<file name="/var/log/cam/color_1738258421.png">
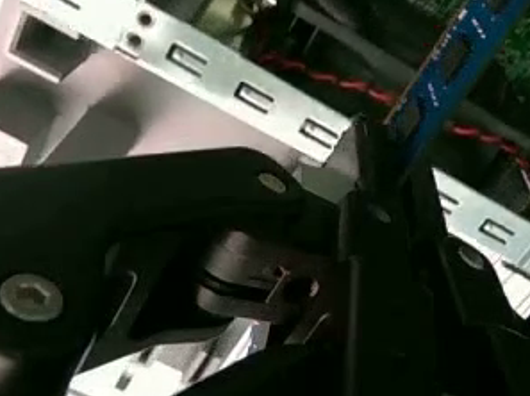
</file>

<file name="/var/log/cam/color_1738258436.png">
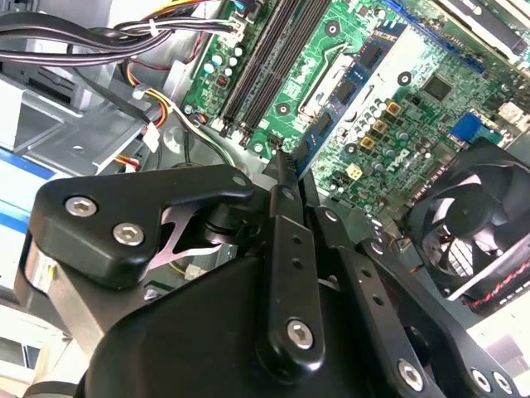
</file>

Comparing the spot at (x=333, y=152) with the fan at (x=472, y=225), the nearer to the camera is the fan at (x=472, y=225).
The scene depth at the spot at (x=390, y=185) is 33.0 centimeters.
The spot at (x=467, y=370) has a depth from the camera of 8.2 centimeters.
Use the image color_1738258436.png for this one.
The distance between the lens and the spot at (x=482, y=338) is 20.8 centimeters.
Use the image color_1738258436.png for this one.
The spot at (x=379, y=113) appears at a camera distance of 28.5 centimeters.
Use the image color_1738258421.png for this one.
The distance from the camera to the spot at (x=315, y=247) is 11.6 centimeters.
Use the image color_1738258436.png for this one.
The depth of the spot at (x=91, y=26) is 27.8 centimeters.
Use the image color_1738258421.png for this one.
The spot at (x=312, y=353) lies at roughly 9.0 centimeters from the camera.
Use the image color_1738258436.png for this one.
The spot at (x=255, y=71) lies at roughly 27.1 centimeters from the camera.
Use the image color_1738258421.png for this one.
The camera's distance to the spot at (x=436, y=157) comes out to 22.1 centimeters.
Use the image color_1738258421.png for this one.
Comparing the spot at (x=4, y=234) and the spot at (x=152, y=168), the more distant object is the spot at (x=152, y=168).
